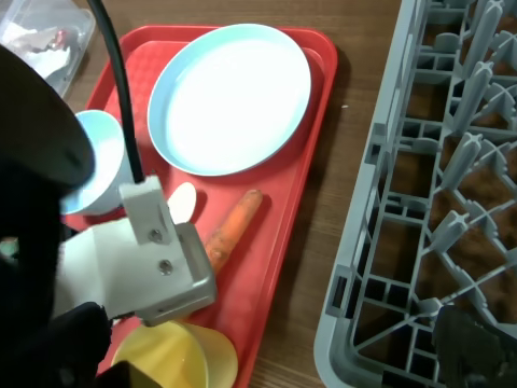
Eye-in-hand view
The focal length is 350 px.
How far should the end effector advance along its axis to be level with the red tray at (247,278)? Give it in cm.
approximately 18.3 cm
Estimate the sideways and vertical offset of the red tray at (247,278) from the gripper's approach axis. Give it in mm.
left 21 mm / down 130 mm
